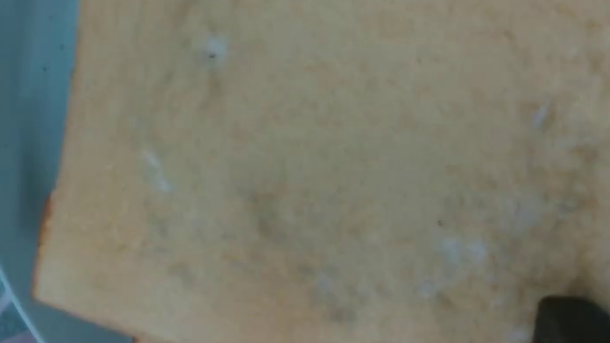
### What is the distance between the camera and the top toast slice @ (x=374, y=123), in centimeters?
The depth is 11.7 cm.

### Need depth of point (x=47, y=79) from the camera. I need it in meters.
Depth: 0.181 m.

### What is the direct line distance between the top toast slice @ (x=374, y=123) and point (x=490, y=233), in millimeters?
They're about 23 mm apart.

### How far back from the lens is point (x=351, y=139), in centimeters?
Somewhere near 11.8 cm.

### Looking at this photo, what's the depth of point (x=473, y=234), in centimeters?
Its depth is about 11.6 cm.

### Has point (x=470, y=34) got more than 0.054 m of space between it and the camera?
yes

